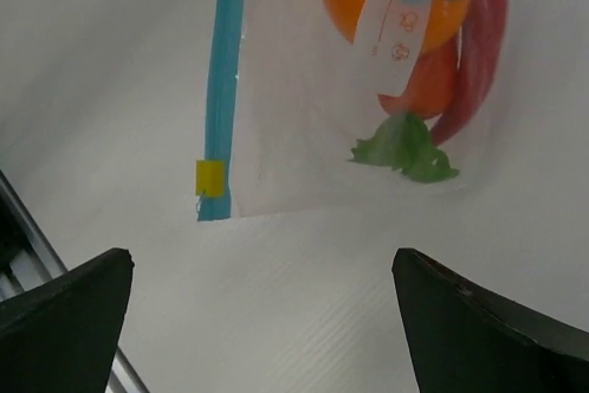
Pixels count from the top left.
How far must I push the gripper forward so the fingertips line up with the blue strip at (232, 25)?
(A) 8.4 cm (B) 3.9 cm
(A) 8.4 cm
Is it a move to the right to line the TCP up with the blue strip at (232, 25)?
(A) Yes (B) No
(B) No
